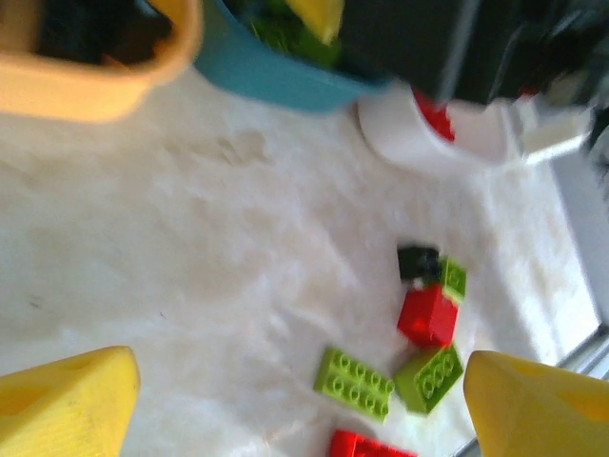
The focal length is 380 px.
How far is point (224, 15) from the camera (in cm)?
19.5
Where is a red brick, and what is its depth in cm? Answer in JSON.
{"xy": [426, 316], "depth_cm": 29.9}
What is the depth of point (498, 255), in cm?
44.5
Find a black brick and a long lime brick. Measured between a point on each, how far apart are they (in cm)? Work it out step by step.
Black brick: pixel (417, 261), depth ≈ 32.2 cm
Long lime brick: pixel (354, 383), depth ≈ 26.2 cm
Offset across the image ≈ 10.2 cm
Depth offset = 32.2 - 26.2 = 6.0 cm
Total distance = sqrt(offset across the image^2 + depth offset^2) = sqrt(10.2^2 + 6.0^2) = 11.8 cm
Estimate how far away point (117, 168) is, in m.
0.21
